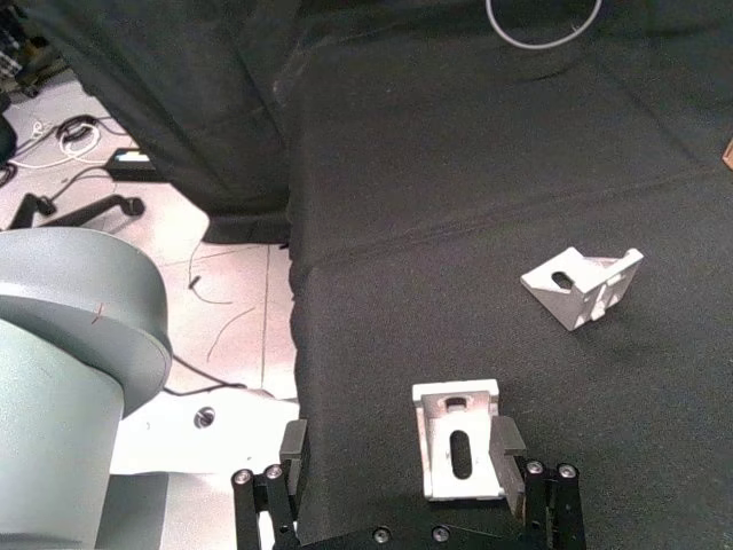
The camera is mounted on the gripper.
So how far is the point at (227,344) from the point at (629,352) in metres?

I'd say 1.06 m.

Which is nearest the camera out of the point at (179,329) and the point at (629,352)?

It's the point at (629,352).

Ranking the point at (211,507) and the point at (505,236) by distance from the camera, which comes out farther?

The farther one is the point at (211,507).

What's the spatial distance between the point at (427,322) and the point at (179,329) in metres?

Just about 1.10 m.

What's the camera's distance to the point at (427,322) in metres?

It's 0.25 m away.

